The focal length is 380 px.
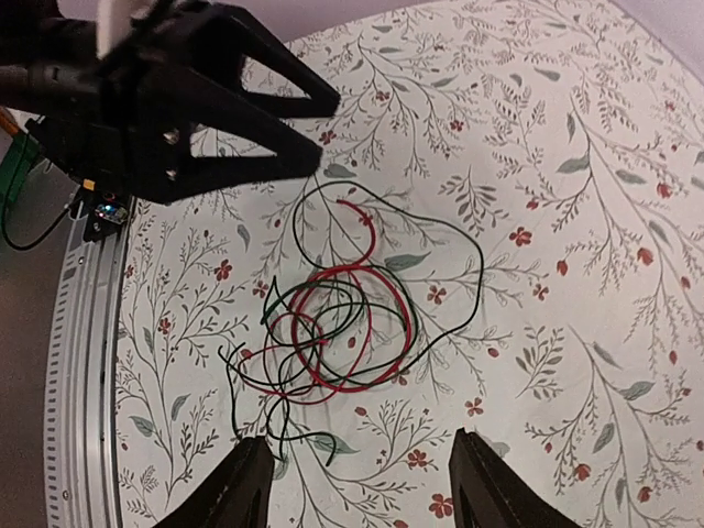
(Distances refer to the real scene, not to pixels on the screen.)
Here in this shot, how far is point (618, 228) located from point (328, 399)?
0.843 feet

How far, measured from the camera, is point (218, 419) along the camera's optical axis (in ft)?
0.852

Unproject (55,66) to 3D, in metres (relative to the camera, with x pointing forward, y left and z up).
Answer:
(0.119, 0.138, 0.090)

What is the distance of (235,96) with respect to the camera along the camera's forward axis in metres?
0.133

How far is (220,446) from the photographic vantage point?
25.0 cm

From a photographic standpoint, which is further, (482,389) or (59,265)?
(59,265)

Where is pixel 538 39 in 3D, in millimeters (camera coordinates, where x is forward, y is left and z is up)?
(360, -223, 268)

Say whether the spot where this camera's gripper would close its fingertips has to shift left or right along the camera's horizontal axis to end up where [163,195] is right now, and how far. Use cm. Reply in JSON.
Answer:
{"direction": "left", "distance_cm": 8.9}

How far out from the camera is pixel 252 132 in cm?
13.9

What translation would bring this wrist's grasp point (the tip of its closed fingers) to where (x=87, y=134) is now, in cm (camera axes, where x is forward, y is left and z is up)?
(2.7, 11.0, 10.4)

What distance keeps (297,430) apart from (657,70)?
1.726ft

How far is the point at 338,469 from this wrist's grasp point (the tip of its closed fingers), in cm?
15.8

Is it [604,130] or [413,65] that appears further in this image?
[413,65]

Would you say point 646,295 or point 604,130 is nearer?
point 646,295

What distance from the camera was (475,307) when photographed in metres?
0.250

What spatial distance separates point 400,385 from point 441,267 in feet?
0.294

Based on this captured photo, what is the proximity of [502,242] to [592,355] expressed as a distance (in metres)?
0.107

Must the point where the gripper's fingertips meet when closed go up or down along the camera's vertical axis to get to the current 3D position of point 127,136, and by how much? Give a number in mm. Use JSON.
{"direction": "up", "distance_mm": 102}

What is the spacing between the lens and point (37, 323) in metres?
0.366

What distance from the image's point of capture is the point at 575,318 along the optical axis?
8.95 inches

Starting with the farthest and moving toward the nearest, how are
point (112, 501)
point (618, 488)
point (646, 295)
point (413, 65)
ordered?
point (413, 65), point (112, 501), point (646, 295), point (618, 488)

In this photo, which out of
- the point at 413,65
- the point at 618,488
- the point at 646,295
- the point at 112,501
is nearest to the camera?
the point at 618,488

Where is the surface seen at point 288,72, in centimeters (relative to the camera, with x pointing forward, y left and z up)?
(17.1, 3.3, 9.5)

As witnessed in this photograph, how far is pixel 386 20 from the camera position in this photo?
44.1 cm

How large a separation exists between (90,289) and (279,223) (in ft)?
0.817

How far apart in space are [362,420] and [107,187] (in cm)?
20.6

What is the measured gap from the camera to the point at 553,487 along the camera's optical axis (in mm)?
184
